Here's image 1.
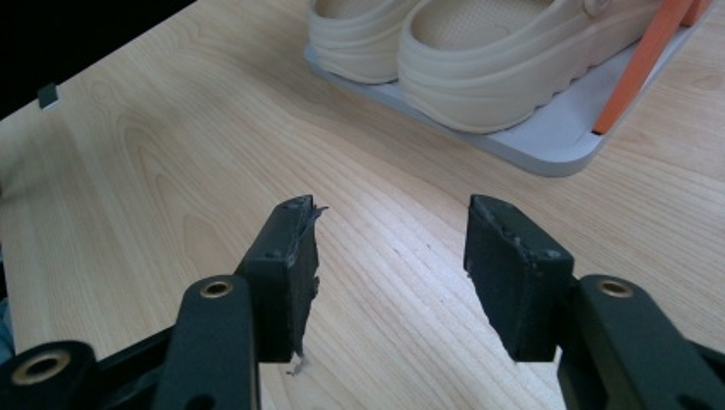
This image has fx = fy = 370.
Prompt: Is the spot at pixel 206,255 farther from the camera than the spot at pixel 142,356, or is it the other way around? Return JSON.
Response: {"estimate": "spot at pixel 206,255"}

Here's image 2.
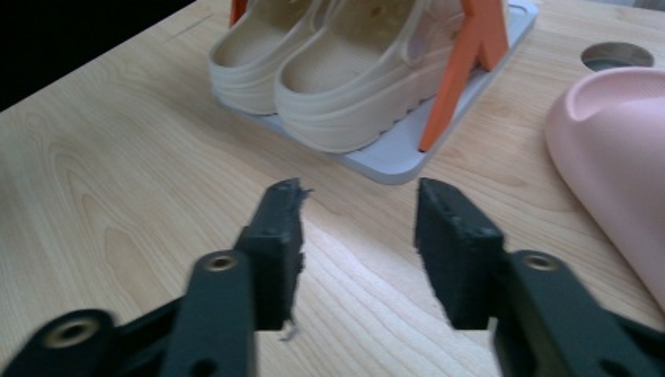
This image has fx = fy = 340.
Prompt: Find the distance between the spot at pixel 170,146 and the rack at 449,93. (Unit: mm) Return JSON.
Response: {"estimate_mm": 257}

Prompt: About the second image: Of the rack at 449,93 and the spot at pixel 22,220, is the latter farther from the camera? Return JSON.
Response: {"estimate": true}

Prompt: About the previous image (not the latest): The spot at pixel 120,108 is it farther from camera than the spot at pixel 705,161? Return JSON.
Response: {"estimate": true}

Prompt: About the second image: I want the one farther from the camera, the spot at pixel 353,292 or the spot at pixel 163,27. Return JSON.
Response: {"estimate": "spot at pixel 163,27"}

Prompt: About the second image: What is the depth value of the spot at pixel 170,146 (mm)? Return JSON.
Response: {"estimate_mm": 329}

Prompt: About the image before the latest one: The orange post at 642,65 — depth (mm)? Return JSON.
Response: {"estimate_mm": 180}

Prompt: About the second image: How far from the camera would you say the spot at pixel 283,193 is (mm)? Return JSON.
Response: {"estimate_mm": 94}

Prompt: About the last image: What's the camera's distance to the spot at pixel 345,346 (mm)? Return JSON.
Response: {"estimate_mm": 190}

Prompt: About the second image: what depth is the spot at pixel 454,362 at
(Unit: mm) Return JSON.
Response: {"estimate_mm": 175}

